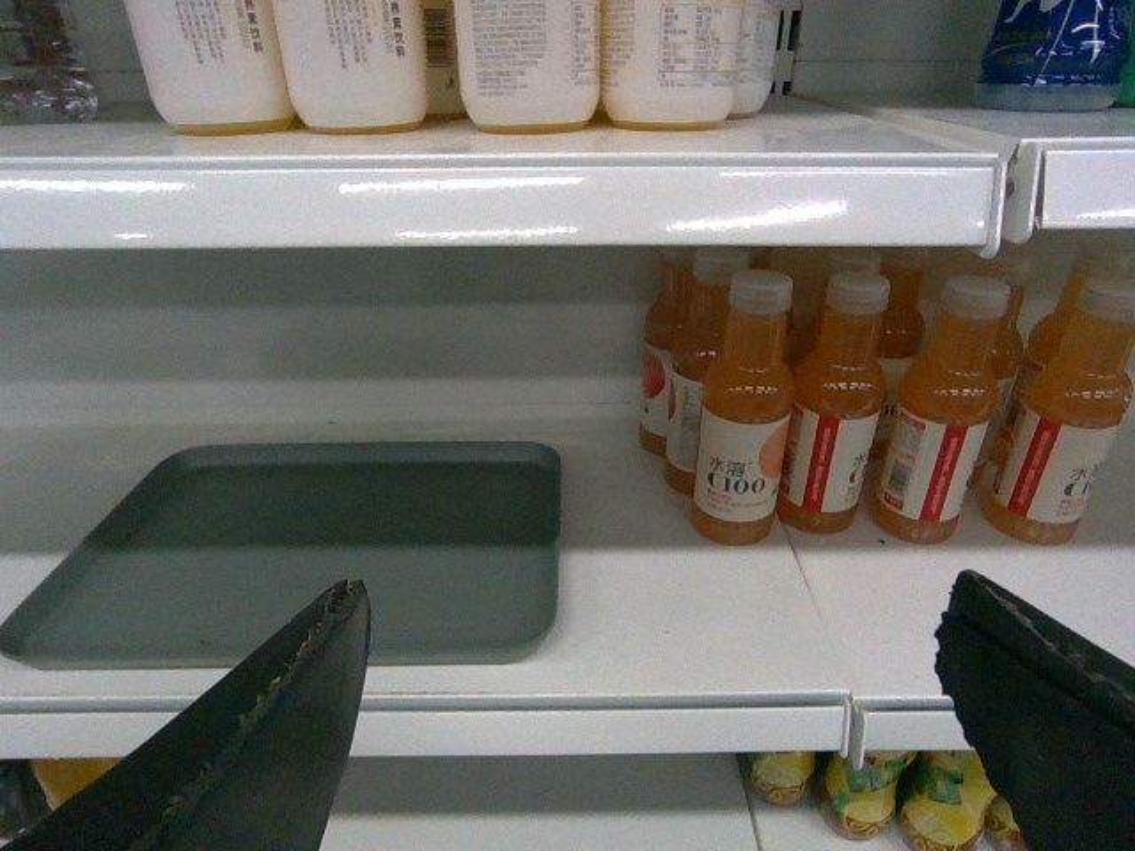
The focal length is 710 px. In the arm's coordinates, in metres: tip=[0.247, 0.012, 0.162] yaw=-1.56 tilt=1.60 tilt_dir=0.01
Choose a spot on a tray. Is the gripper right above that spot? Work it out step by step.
Tray: at (451, 594)
Where the gripper would land: below the picture
Offset right in the picture ≈ -0.098 m
Offset up in the picture ≈ 0.285 m
Picture right, in the arm's axes = (cos(yaw), sin(yaw)) = (cos(-1.56), sin(-1.56)) = (0.011, -1.000)
Picture up, in the arm's axes = (-sin(yaw), cos(yaw)) = (1.000, 0.011)
Move = offset right × picture right + offset up × picture up = -0.098 × (0.011, -1.000) + 0.285 × (1.000, 0.011) = (0.284, 0.101) m
New position = tip + move = (0.247, 0.012) + (0.284, 0.101) = (0.531, 0.113) m
Length of the move = √(0.284² + 0.101²) = 0.301 m
Lined up (within 0.02 m)? 0.301 ≥ 0.02, so no
